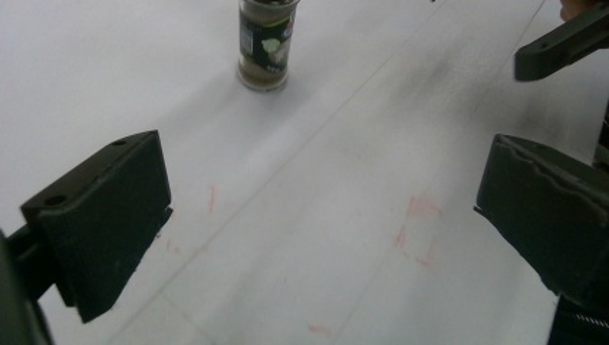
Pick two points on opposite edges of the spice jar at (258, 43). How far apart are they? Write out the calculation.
Real size ≈ 3.4 cm
Opposite edges: (240, 43), (289, 45)
Size in the image = √((289 - 240)² + (45 - 43)²) = 49 px
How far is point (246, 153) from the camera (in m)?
0.221
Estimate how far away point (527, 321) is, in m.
0.199
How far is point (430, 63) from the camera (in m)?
0.302
